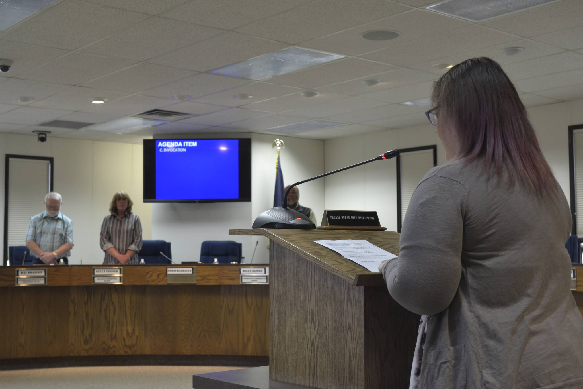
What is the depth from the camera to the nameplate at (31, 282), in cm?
518.8
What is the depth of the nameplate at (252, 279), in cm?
519.5
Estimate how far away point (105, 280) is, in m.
5.281
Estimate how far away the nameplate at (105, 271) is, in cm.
530.5
